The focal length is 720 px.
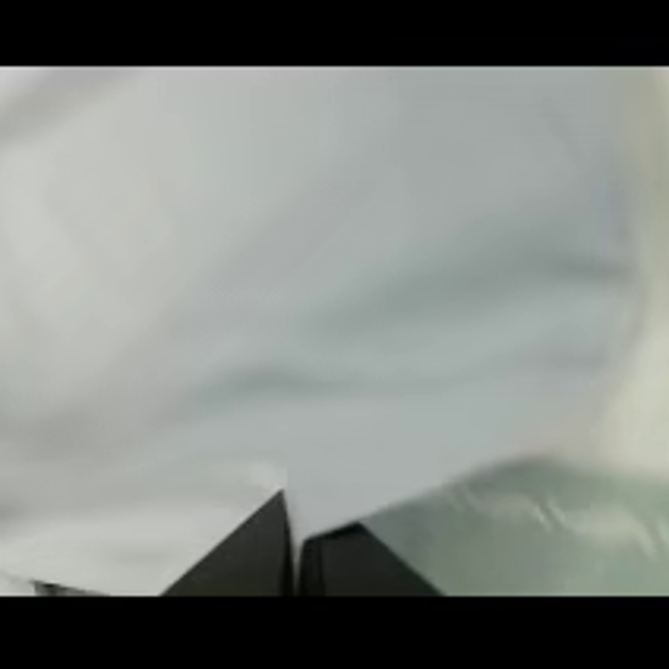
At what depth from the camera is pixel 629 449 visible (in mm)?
256

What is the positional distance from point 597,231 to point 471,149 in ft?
0.169

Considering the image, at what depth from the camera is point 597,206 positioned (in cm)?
24.2

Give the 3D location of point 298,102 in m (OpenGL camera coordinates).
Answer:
(-0.015, 0.092, -0.291)

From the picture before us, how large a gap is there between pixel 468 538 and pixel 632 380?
0.096 meters

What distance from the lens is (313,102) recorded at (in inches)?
11.28

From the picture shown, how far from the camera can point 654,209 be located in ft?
0.765

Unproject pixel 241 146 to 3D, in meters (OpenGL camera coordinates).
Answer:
(-0.040, 0.081, -0.313)

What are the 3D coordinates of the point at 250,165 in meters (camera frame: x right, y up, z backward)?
(-0.036, 0.073, -0.314)

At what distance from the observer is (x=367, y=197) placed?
29.1cm

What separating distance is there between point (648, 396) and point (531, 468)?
0.053 metres

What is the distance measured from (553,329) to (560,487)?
59 millimetres

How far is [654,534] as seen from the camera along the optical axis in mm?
256

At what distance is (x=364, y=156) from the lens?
28.5cm

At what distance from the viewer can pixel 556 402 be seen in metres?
0.272

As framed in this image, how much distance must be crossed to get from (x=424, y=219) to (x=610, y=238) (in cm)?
6.8

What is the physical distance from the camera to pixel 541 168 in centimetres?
24.8
